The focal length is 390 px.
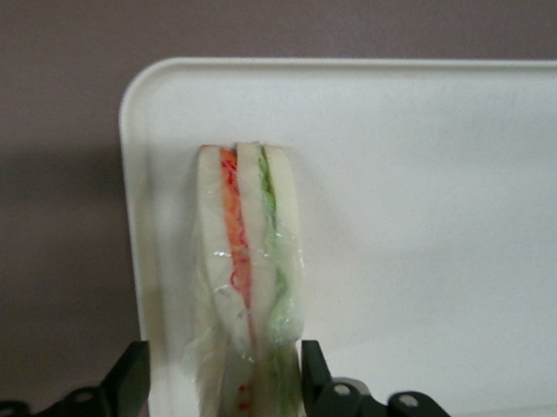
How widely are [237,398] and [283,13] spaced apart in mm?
200

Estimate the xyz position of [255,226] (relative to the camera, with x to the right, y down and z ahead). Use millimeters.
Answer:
(-10, 8, 171)

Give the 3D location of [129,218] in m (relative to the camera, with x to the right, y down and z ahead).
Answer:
(-0.089, 0.006, 0.228)

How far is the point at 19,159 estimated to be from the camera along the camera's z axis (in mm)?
215

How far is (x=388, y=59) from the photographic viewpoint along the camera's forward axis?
0.758ft

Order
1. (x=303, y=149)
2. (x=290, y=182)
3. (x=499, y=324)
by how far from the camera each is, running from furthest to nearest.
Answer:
1. (x=499, y=324)
2. (x=303, y=149)
3. (x=290, y=182)

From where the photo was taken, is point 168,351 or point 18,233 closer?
point 18,233

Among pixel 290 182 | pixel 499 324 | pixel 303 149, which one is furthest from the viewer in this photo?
pixel 499 324

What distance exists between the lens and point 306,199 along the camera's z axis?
24.1cm

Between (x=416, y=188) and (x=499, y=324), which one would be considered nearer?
(x=416, y=188)

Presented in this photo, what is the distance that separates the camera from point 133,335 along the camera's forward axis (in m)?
0.243

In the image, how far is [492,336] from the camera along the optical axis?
27.8cm

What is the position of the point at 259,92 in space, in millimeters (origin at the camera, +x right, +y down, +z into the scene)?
(-11, -68, 226)

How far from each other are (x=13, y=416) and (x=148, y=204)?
14.2 centimetres

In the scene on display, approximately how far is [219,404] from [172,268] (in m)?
0.106

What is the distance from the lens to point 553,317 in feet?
0.927

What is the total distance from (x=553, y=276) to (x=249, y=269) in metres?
0.242

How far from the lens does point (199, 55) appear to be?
0.218 m

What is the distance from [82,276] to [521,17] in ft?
1.039

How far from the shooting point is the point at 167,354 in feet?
0.811

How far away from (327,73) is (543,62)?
0.473ft

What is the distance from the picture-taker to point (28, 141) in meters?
0.214

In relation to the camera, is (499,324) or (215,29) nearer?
(215,29)
